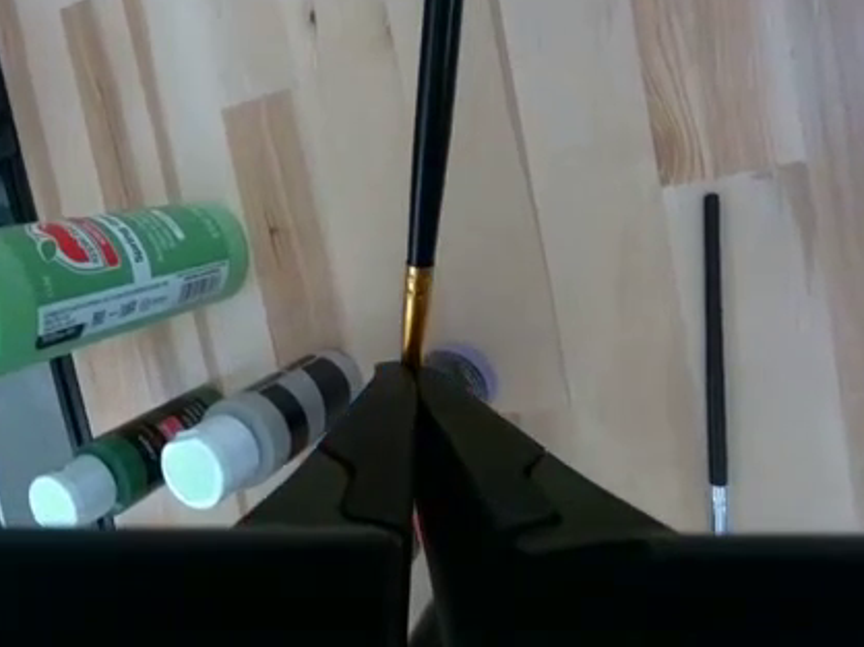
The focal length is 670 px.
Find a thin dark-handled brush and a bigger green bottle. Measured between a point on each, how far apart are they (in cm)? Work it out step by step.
Thin dark-handled brush: pixel (428, 170), depth ≈ 9.8 cm
Bigger green bottle: pixel (3, 296), depth ≈ 20.6 cm
Gap across the image ≈ 12.0 cm
Depth gap = 20.6 - 9.8 = 10.8 cm
Distance = √(gap across the image² + depth gap²) = √(12.0² + 10.8²) = 16.1 cm
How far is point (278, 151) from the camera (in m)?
0.303
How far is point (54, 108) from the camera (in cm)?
36.0
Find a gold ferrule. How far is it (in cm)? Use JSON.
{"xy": [420, 273], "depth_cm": 10.4}
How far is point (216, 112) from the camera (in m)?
0.314
